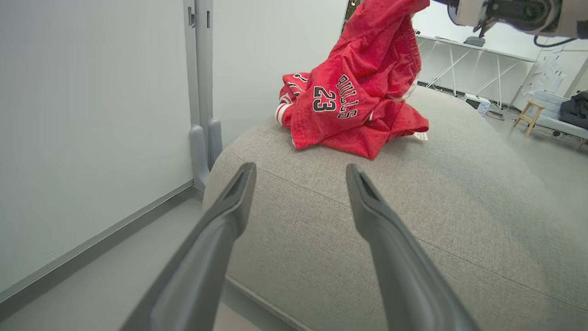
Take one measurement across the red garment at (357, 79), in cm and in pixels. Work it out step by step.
Actual size ≈ 20.2 cm
Edge pixels: (283, 79), (416, 79)
Size in pixels = 416 - 283 = 133 px
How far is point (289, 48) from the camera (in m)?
0.845
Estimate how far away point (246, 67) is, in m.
0.673
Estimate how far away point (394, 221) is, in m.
0.072
